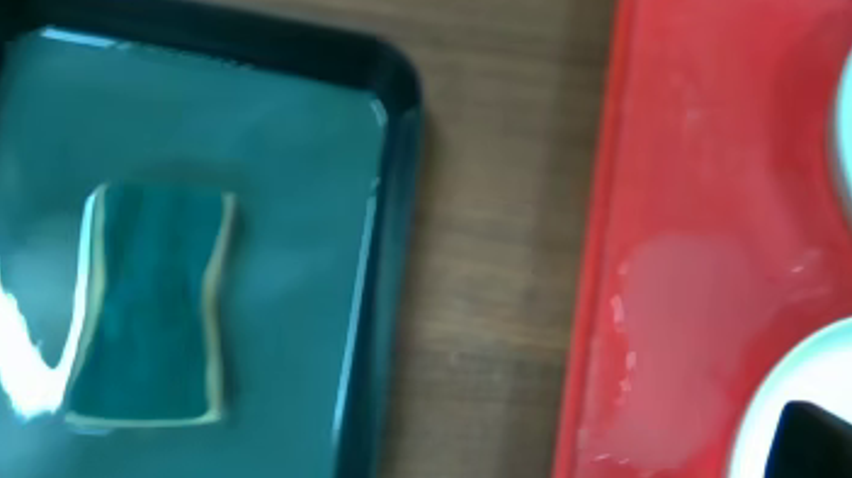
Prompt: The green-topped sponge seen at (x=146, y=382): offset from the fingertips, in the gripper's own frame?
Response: Left by 8.2 cm, down by 12.0 cm and forward by 14.8 cm.

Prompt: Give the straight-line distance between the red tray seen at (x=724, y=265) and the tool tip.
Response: 31.0 cm.

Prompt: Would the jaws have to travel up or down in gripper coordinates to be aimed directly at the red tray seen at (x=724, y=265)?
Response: Down.

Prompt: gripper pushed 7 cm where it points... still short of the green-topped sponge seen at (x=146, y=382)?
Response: Yes.

